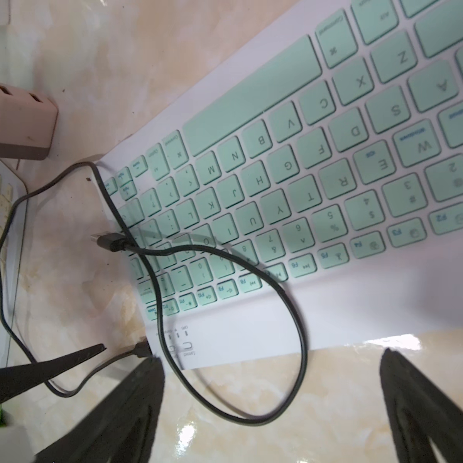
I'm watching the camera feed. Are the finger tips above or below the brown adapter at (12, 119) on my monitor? below
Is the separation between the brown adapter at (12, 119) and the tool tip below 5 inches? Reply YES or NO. NO
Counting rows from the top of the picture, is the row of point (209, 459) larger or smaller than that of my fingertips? larger
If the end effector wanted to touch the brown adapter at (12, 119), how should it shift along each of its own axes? 7.4 inches to the left, 2.6 inches up, 5.2 inches forward
